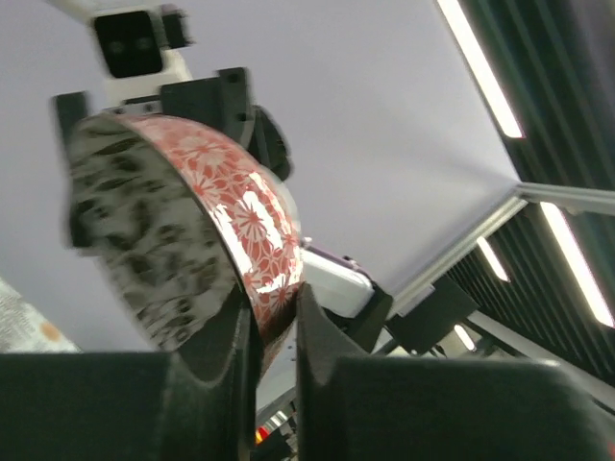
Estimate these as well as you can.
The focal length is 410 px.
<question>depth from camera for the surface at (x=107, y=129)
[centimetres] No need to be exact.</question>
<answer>approx. 15 cm</answer>
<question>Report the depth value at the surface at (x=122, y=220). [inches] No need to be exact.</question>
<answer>approx. 8 in</answer>
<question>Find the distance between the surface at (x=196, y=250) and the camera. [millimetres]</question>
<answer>approx. 196 mm</answer>
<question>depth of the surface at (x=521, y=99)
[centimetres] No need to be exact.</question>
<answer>approx. 266 cm</answer>
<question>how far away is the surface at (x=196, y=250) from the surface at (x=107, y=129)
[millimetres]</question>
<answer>approx. 71 mm</answer>
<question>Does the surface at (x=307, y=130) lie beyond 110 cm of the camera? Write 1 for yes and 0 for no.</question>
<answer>0</answer>
